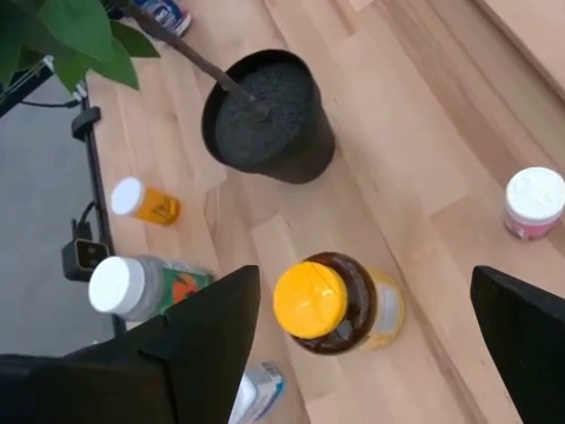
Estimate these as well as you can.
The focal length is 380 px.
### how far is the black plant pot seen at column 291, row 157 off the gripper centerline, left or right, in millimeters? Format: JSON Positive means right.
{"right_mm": -50}

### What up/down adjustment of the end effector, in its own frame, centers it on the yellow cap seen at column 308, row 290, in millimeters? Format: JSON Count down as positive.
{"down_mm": 74}

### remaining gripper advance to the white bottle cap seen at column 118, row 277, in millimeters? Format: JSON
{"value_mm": 199}

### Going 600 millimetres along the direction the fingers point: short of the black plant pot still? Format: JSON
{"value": false}

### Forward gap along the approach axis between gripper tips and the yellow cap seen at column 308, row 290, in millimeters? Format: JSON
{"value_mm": 112}

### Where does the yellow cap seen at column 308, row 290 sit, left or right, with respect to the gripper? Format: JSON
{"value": "left"}

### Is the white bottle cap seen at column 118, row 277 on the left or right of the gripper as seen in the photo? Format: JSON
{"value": "left"}

